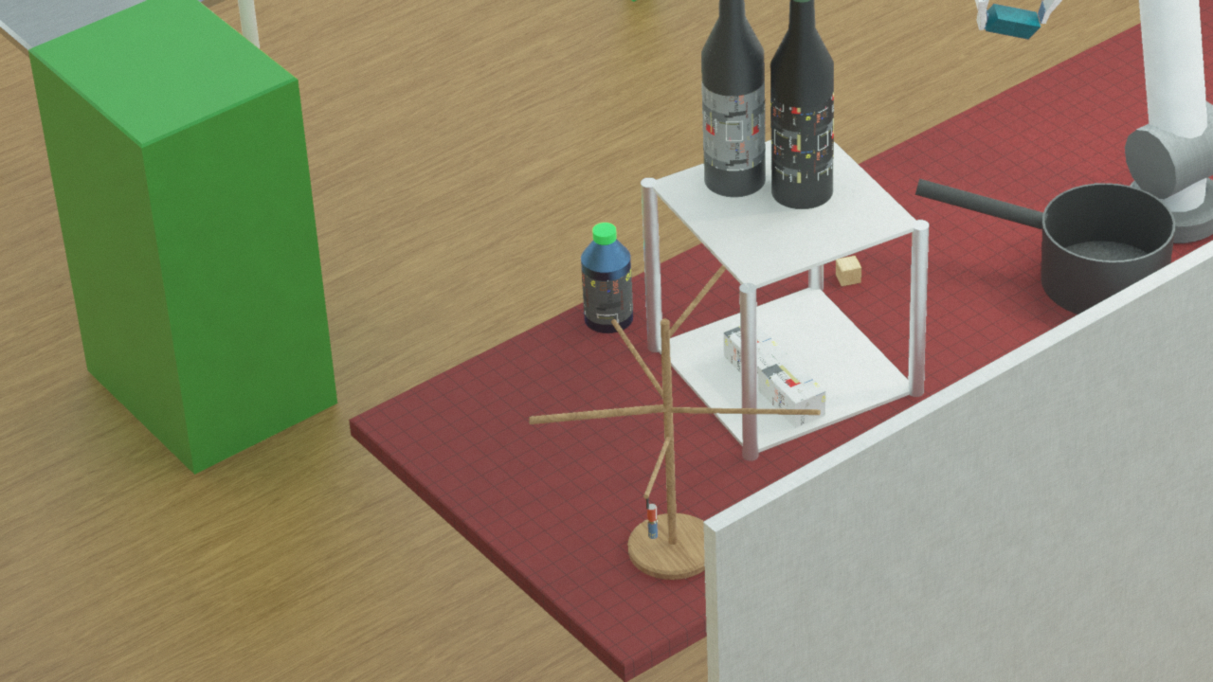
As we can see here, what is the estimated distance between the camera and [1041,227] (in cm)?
411.4

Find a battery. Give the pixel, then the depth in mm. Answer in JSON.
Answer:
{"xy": [652, 521], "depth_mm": 3513}

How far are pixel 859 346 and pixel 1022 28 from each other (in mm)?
601

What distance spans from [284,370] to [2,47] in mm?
1379

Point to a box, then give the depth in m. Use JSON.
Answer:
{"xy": [779, 377], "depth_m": 3.954}

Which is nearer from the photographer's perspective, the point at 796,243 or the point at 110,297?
the point at 796,243

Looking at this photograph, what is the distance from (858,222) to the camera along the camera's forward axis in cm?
383.8

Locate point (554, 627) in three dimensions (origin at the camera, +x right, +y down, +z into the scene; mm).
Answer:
(-81, 450, 4987)

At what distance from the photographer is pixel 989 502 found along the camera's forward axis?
3.59 metres

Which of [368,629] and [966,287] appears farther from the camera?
[368,629]

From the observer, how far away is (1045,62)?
6.15 meters

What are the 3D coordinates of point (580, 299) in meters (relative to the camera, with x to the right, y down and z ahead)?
(-0.046, -0.073, 5.631)

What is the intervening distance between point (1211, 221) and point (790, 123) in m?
0.72

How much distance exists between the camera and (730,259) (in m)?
3.79

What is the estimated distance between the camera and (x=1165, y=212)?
4.12 m

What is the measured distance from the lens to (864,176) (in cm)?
391.0

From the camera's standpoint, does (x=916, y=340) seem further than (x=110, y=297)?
No

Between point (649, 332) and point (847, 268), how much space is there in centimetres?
28.9

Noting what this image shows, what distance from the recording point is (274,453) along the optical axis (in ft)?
17.52
